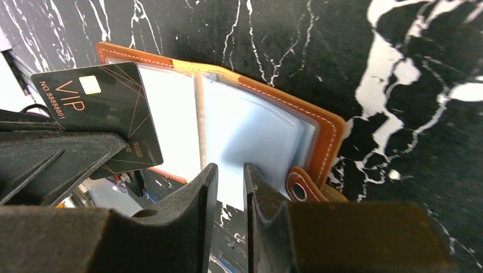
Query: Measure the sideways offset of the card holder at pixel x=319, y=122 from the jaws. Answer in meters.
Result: 0.041 m to the right or so.
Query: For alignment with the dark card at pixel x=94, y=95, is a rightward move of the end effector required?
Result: Nope.
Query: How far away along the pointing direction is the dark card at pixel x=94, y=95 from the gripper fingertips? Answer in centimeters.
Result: That'd be 3.3 cm.
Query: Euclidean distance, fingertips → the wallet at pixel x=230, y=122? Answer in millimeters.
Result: Approximately 29 mm.
